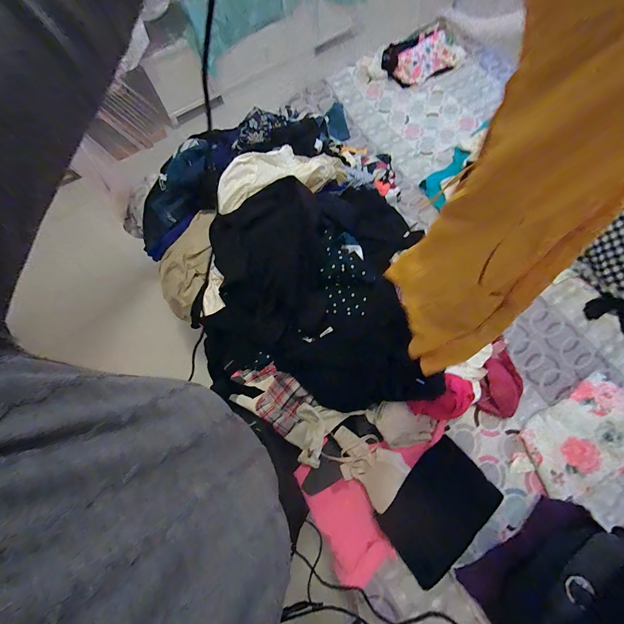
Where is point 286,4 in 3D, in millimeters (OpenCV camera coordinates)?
(-147, -1778, 1665)

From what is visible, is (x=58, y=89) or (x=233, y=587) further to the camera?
(x=233, y=587)

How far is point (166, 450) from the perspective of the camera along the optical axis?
0.204 metres

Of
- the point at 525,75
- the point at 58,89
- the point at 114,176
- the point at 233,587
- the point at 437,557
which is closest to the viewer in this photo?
the point at 58,89

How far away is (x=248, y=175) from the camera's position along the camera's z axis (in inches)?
37.48

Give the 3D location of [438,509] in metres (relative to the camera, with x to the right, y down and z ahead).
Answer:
(0.341, 0.534, 0.778)

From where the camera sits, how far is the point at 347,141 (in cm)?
123.6

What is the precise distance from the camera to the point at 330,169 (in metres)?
0.914

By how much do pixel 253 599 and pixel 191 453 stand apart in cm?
10.2

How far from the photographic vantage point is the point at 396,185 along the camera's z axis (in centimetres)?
114.2

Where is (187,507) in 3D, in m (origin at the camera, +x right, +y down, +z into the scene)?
(-0.085, 0.134, 0.197)

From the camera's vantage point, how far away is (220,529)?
204 millimetres

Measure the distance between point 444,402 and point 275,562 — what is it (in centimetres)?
69.8

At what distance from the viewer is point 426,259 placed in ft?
2.206

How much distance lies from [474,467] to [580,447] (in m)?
0.284

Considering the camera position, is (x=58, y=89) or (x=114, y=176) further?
(x=114, y=176)

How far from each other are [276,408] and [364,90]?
4.678 ft

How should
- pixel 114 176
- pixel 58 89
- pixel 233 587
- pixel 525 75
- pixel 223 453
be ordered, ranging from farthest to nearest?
pixel 114 176 > pixel 525 75 > pixel 223 453 > pixel 233 587 > pixel 58 89

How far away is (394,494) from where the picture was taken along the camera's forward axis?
2.384 ft

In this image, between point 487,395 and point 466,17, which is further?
point 466,17

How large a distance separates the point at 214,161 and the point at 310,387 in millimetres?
910

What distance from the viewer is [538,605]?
60.7 centimetres

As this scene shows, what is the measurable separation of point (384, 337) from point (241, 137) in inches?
34.11
